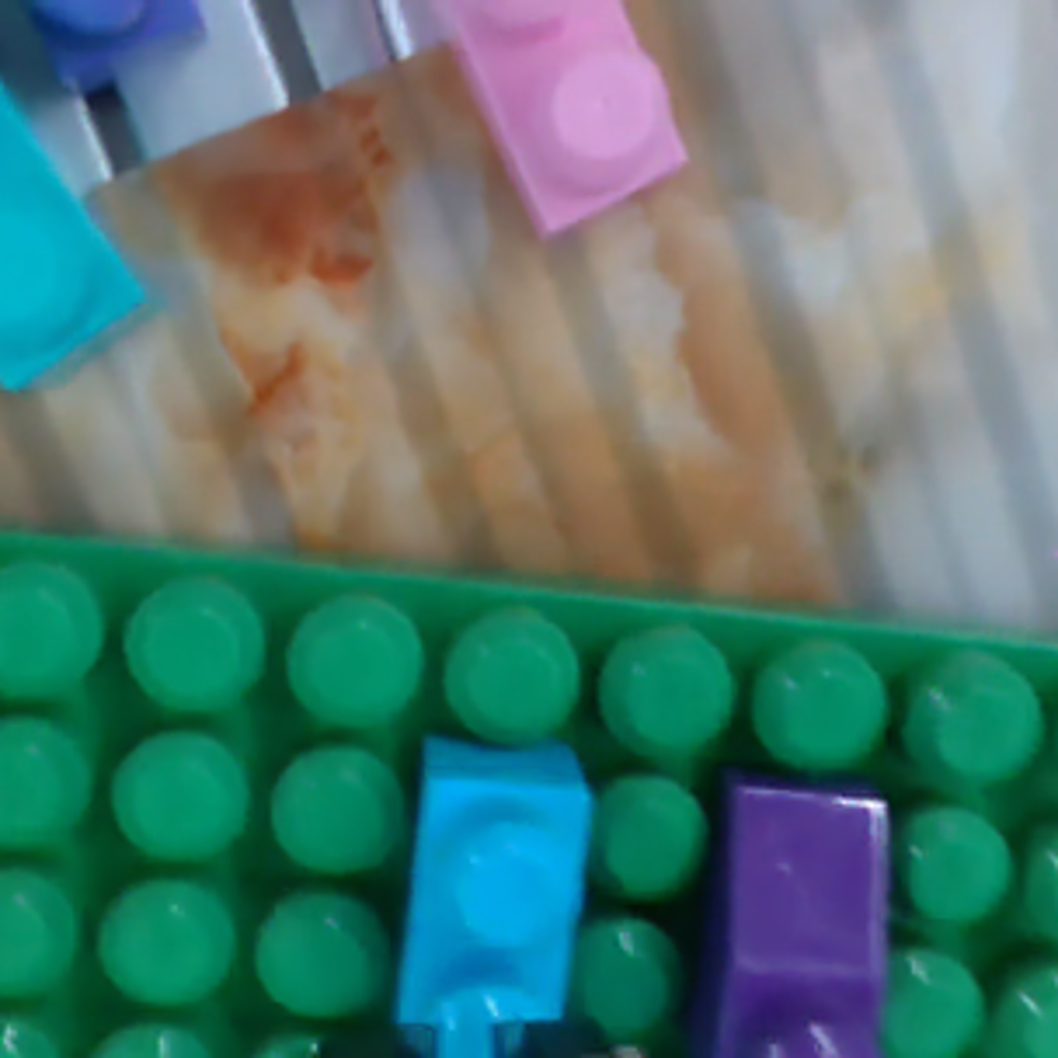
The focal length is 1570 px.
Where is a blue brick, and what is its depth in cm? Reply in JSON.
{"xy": [499, 882], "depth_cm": 29.2}
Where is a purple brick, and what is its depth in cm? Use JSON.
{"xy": [791, 972], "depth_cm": 31.0}
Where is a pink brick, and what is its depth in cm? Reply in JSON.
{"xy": [569, 85], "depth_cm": 29.5}
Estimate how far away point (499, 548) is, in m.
0.351
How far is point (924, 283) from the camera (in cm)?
34.6
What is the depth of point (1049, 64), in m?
0.339
